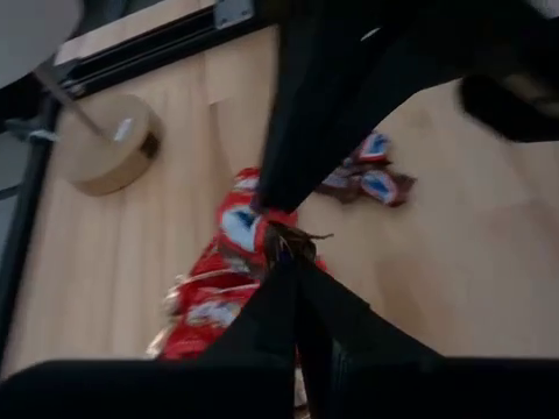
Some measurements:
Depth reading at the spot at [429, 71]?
From the lens, the spot at [429, 71] is about 0.110 meters away.
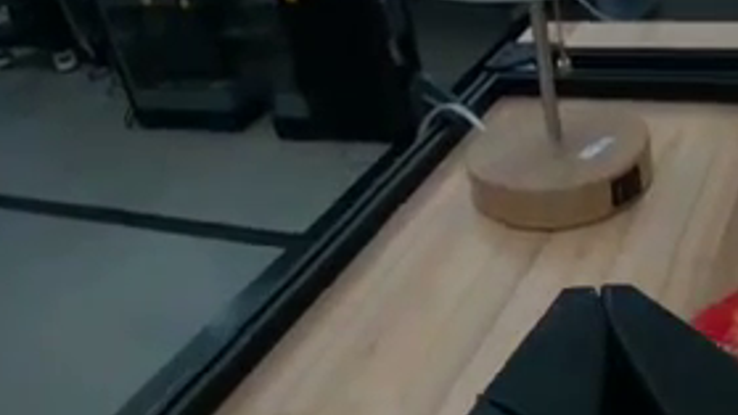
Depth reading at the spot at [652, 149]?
From the lens, the spot at [652, 149] is about 0.657 meters away.
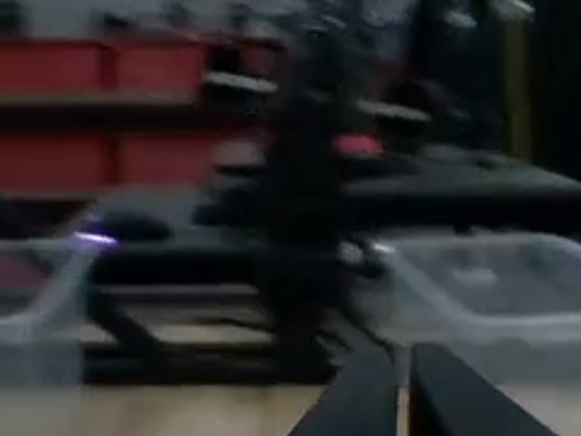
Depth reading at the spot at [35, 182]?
From the lens, the spot at [35, 182] is about 2.763 meters away.
